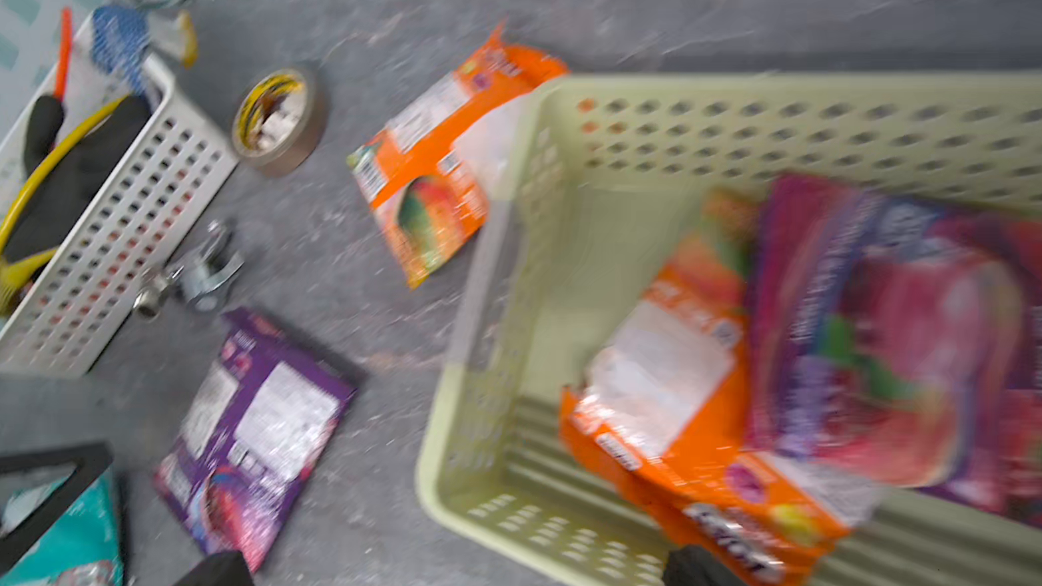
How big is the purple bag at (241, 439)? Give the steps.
True span ≈ 15.1 cm
Endpoints: (191, 533), (294, 344)
Apparent span = √((294 − 191)² + (533 − 344)²) = 215 px
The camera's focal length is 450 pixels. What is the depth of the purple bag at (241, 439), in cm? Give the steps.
Distance from the camera = focal length × true span / apparent span = 450 × 15.1 / 215 = 31.6 cm
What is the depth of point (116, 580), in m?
0.364
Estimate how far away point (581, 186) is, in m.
0.296
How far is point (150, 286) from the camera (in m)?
0.400
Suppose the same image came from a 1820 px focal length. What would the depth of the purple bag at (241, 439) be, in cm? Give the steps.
Distance from the camera = focal length × true span / apparent span = 1820 × 15.1 / 215 = 127.8 cm
